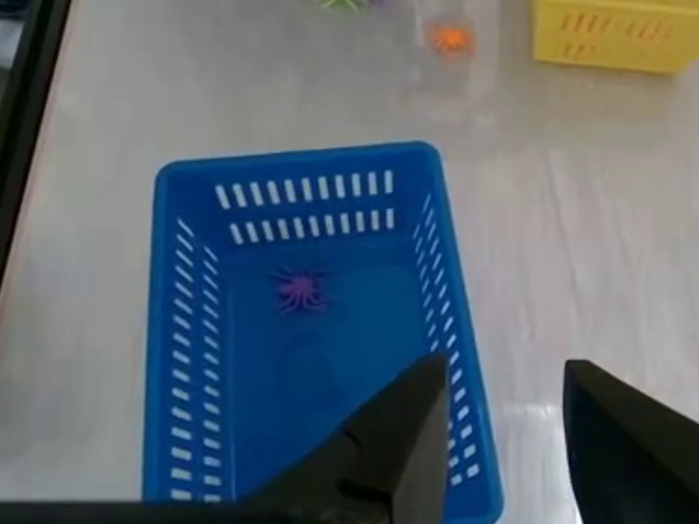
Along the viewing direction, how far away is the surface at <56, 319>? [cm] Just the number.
29.4

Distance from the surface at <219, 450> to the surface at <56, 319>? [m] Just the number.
0.102

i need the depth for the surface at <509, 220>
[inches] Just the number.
11.9

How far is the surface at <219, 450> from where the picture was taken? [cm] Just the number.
25.0

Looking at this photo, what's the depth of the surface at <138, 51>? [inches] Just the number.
14.5

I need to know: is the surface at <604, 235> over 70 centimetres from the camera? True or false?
false

